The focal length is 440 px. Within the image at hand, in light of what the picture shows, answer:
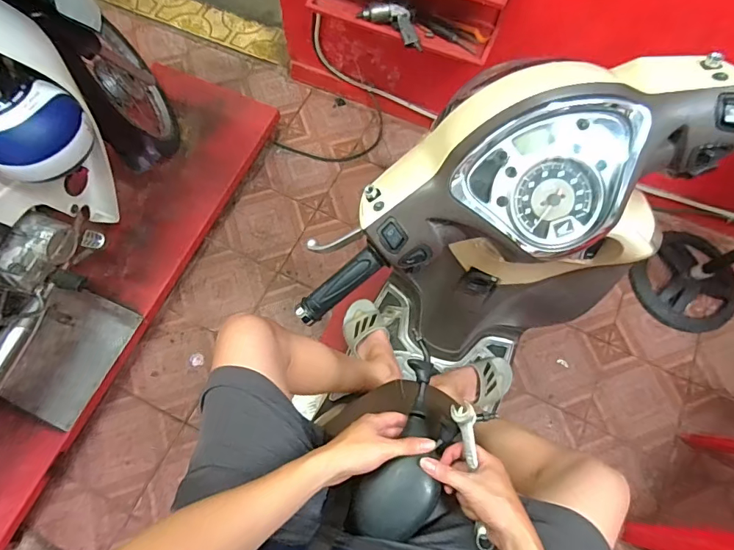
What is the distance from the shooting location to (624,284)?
5.534 feet

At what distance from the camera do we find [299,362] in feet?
2.487

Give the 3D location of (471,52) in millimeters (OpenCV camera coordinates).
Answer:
(331, -707, 1388)

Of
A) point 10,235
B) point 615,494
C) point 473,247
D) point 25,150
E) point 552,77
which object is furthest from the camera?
point 10,235

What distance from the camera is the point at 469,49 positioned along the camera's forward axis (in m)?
1.386

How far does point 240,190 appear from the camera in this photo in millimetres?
1734

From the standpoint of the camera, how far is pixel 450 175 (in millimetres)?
477

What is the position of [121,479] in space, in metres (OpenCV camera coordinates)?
(-0.872, 0.728, 1.545)

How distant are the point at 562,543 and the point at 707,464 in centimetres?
131.5

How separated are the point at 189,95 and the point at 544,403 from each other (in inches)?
69.66

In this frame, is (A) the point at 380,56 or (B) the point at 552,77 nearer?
(B) the point at 552,77

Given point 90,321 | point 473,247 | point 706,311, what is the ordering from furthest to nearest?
point 706,311 > point 90,321 > point 473,247

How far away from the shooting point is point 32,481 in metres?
1.411

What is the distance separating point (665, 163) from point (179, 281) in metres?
1.512

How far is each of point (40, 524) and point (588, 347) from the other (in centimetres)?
196.2

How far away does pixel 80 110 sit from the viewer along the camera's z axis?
3.420ft

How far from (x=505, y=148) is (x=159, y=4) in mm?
2265

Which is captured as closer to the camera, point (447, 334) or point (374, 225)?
point (374, 225)

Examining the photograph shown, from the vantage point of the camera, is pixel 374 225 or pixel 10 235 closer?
pixel 374 225

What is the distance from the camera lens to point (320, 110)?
73.99 inches

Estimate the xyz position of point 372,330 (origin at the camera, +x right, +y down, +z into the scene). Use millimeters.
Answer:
(14, 139, 1089)

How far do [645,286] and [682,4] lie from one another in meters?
0.934

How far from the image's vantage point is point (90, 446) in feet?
4.891
